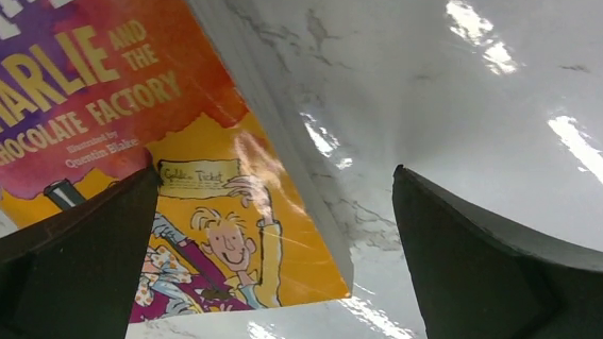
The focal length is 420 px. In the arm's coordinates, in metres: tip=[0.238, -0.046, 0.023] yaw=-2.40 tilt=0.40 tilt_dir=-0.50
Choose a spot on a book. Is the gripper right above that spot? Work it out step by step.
Book: pixel (83, 74)
Going straight down, the gripper lands at: (273, 179)
Offset right in the image ≈ -0.059 m
Offset up in the image ≈ 0.041 m
Image right, in the arm's axes = (cos(yaw), sin(yaw)) = (cos(-2.40), sin(-2.40)) = (-0.737, -0.675)
Image up, in the arm's axes = (-sin(yaw), cos(yaw)) = (0.675, -0.737)
Move = offset right · image right + offset up · image up = -0.059 · (-0.737, -0.675) + 0.041 · (0.675, -0.737) = (0.071, 0.010) m
New position = tip + move = (0.238, -0.046) + (0.071, 0.010) = (0.309, -0.036) m
Length of the move = √(0.071² + 0.010²) = 0.072 m
Lined up (within 0.02 m)? 0.072 ≥ 0.02, so no
